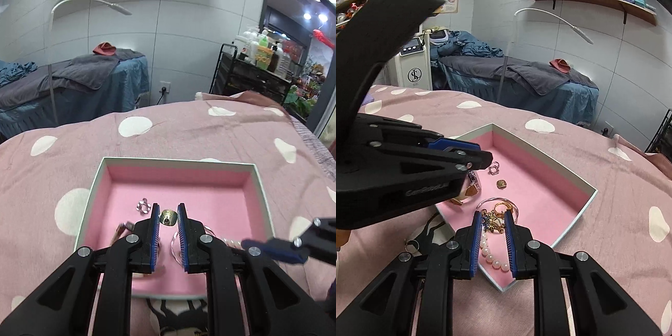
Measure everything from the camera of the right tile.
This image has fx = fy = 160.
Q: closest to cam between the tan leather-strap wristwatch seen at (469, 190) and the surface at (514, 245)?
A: surface at (514, 245)
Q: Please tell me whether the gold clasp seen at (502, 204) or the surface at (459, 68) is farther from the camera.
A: surface at (459, 68)
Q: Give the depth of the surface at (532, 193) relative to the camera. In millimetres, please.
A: 220
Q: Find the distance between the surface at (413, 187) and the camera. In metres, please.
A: 0.058
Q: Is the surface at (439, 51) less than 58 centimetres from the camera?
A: Nope
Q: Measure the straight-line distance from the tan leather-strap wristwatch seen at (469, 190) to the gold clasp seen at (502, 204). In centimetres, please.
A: 4.7
